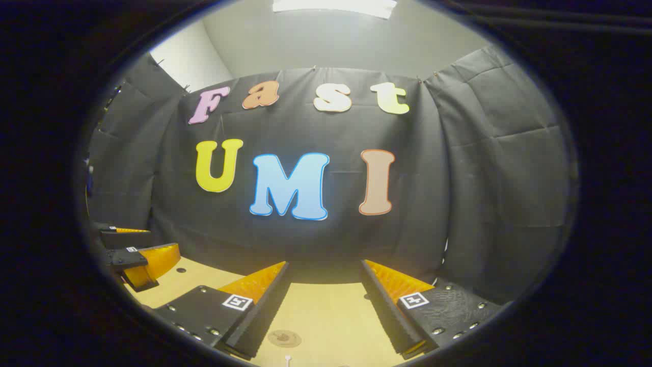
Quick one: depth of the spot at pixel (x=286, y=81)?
about 80.2 centimeters
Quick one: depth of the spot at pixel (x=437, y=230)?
about 65.4 centimeters
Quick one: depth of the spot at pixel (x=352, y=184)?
about 72.5 centimeters
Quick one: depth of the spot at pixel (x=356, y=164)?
about 73.6 centimeters
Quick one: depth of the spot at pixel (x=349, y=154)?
about 74.1 centimeters
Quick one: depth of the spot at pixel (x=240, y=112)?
about 75.0 centimeters
